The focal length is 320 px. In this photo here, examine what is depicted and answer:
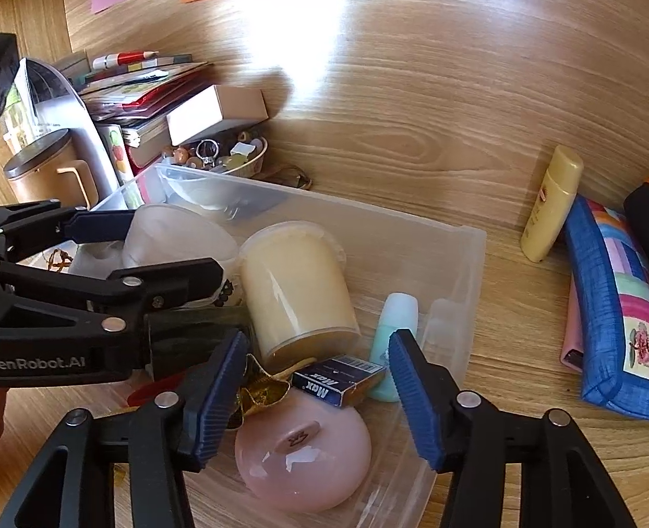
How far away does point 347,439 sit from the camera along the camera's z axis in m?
0.120

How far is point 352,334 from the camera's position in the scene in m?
0.158

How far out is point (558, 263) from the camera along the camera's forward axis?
248 millimetres

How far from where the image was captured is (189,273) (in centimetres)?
13.0

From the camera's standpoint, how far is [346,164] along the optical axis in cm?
31.4

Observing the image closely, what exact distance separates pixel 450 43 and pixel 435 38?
13 millimetres

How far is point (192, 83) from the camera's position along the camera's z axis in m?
0.277

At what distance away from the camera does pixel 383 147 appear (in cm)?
28.9

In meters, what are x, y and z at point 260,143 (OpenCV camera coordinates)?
(-0.061, -0.116, 0.293)

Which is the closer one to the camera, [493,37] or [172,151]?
[493,37]

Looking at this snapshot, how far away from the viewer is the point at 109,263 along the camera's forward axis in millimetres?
155

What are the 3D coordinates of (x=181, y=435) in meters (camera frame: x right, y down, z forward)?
(-0.034, 0.042, 0.065)

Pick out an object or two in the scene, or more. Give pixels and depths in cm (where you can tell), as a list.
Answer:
- blue Max box (339, 381): 13.8 cm
- cream jar (295, 287): 15.9 cm
- frosted white jar (175, 235): 16.1 cm
- yellow lotion bottle (550, 203): 21.0 cm
- mint tube (397, 311): 20.0 cm
- clear plastic bin (472, 245)

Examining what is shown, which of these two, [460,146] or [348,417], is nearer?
[348,417]

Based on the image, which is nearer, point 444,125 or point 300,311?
point 300,311

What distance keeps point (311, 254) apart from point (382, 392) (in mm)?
86

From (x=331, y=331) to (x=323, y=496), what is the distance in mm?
77

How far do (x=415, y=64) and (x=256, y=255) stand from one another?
207mm
